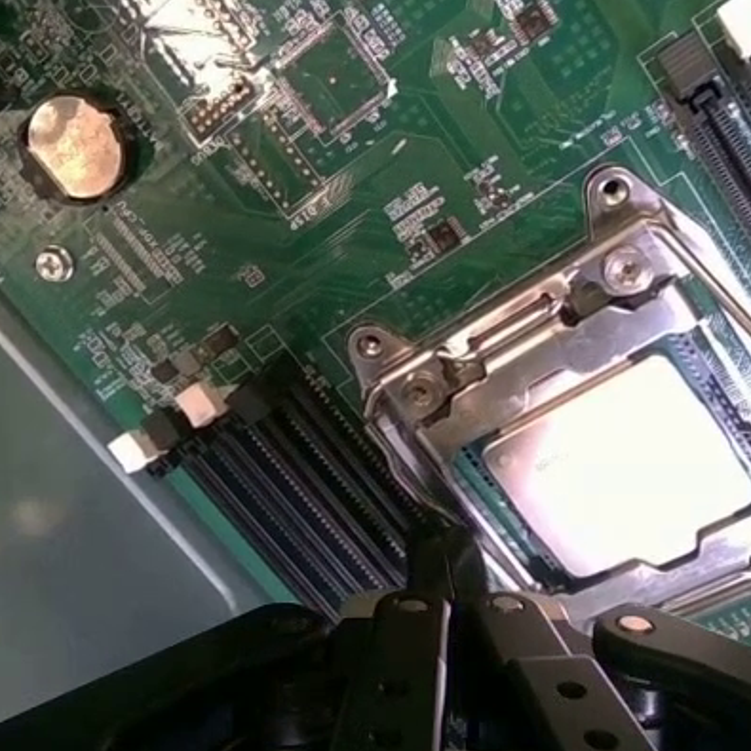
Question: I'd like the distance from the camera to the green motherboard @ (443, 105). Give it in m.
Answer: The depth is 0.136 meters.

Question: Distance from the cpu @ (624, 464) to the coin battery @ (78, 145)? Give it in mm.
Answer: I'd say 124 millimeters.

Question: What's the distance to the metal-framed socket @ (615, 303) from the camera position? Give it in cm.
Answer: 13.8 centimeters, roughly.

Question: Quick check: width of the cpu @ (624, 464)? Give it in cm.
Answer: roughly 4.3 centimeters

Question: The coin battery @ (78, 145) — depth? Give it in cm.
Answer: About 14.6 centimeters.

